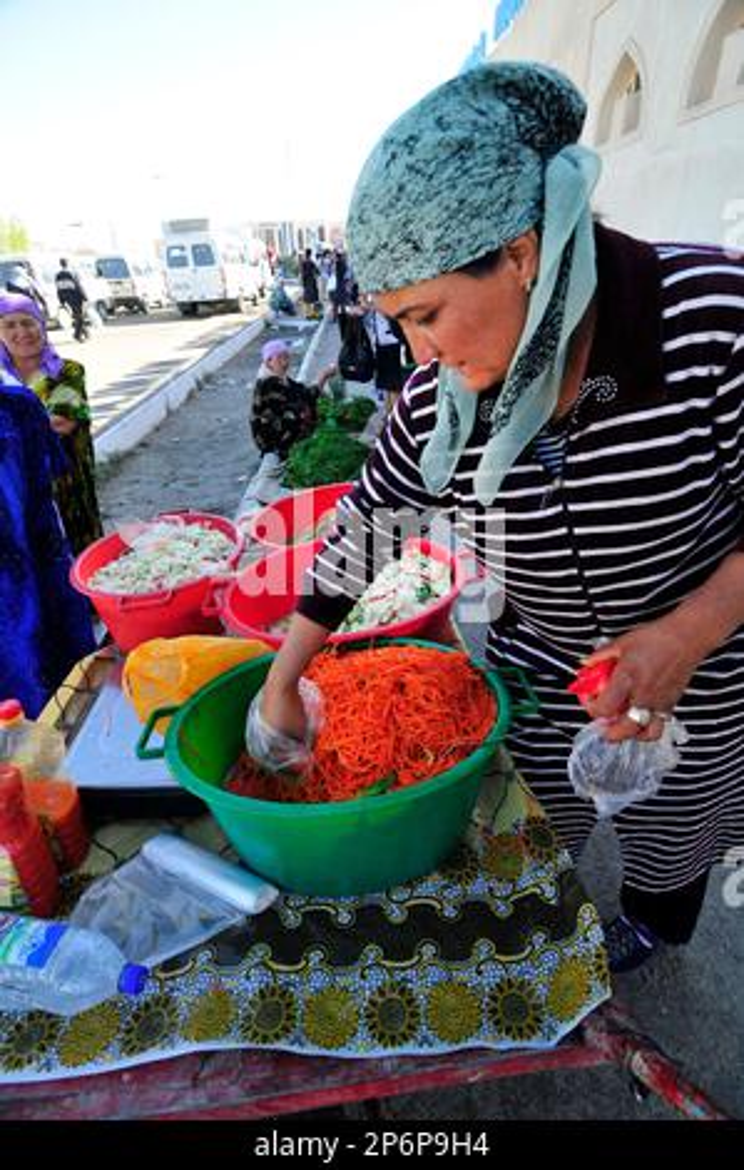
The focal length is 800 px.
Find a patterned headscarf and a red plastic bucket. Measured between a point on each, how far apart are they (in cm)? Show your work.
Patterned headscarf: pixel (471, 212), depth ≈ 73.1 cm
Red plastic bucket: pixel (284, 588), depth ≈ 154.7 cm
Offset in the image plane ≈ 43.3 cm
Depth offset = 154.7 - 73.1 = 81.6 cm
Total distance = √(offset in the image plane² + depth offset²) = √(43.3² + 81.6²) = 92.4 cm
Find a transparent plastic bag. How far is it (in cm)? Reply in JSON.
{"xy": [170, 899], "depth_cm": 98.8}
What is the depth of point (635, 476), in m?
0.919
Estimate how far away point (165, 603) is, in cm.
144.9
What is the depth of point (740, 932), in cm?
168.3
